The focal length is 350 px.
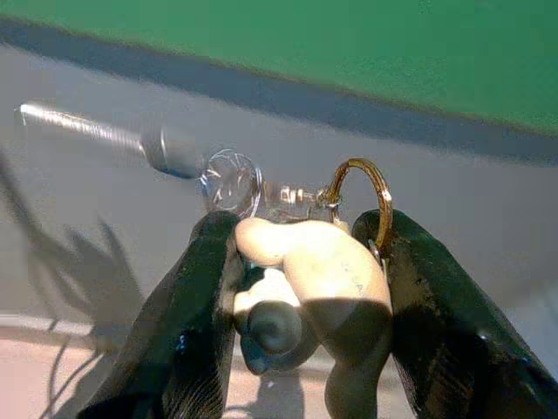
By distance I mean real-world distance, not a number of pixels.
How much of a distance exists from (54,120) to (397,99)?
201mm

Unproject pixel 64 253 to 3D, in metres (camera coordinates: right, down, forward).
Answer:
(-0.225, 0.050, 0.367)

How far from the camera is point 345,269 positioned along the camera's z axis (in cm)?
7.4

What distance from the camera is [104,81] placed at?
0.19m

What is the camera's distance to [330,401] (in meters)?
0.08

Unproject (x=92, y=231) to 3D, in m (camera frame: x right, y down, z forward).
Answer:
(-0.173, 0.024, 0.327)

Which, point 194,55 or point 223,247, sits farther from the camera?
point 194,55

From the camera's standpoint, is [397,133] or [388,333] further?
[397,133]

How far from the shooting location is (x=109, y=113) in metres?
0.21

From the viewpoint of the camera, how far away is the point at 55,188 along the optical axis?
27.8 cm

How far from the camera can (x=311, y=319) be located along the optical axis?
0.243 ft

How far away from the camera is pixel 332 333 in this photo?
0.07 metres

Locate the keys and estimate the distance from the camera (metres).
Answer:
[296, 253], 0.080 metres

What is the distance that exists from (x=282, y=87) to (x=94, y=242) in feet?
0.85

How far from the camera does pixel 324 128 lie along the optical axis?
0.654 feet

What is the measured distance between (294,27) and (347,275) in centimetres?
12.3

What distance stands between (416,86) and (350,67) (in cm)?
3.4

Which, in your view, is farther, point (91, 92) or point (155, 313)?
point (91, 92)
